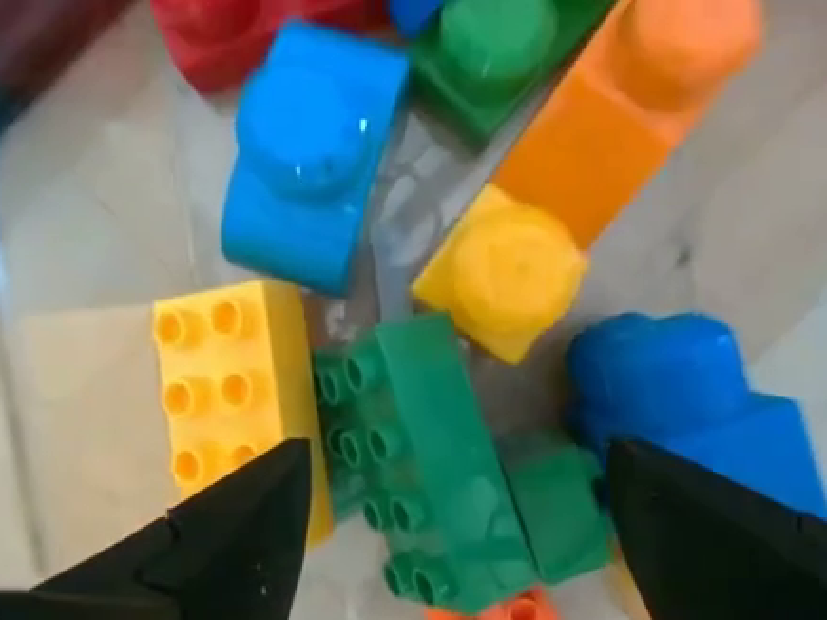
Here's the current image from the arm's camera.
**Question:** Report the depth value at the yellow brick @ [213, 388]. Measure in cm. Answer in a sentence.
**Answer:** Measured from the camera, the yellow brick @ [213, 388] is 14.4 centimeters away.

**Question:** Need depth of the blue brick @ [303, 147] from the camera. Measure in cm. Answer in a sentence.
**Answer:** The blue brick @ [303, 147] is at a depth of 12.8 centimeters.

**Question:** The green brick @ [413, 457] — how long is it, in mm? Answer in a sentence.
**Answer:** In real life, the green brick @ [413, 457] is about 70 millimeters long.

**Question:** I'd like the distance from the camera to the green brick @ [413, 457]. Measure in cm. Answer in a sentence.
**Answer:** From the lens, the green brick @ [413, 457] is about 13.9 centimeters away.

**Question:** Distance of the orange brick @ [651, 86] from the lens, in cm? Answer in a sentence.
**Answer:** The depth of the orange brick @ [651, 86] is 13.4 centimeters.

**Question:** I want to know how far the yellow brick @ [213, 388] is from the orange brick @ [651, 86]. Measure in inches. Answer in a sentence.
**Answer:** Between the yellow brick @ [213, 388] and the orange brick @ [651, 86], the distance is 4.7 inches.

